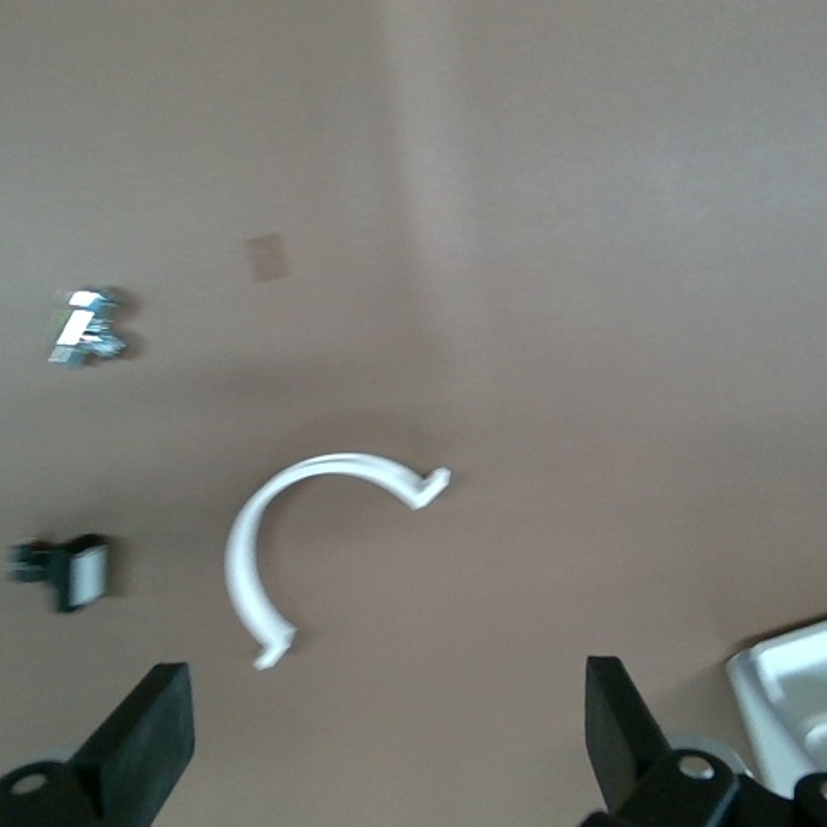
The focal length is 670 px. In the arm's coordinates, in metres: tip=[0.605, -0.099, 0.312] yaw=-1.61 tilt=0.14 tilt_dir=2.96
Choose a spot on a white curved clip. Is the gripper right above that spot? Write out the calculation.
White curved clip: pixel (274, 633)
Spot straight below the gripper: (428, 407)
Error right in the image ~ -0.118 m
Error up in the image ~ -0.166 m
Image right, in the arm's axes = (cos(yaw), sin(yaw)) = (cos(-1.61), sin(-1.61)) = (-0.039, -0.999)
Image up, in the arm's axes = (-sin(yaw), cos(yaw)) = (0.999, -0.039)
Move = error right * image right + error up * image up = -0.118 * (-0.039, -0.999) + (-0.166) * (0.999, -0.039) = (-0.161, 0.124) m
New position = tip + move = (0.605, -0.099) + (-0.161, 0.124) = (0.444, 0.025) m
Length of the move = sqrt((-0.161)**2 + 0.124**2) = 0.203 m
Lined up (within 0.02 m)? 0.203 >= 0.02, so no
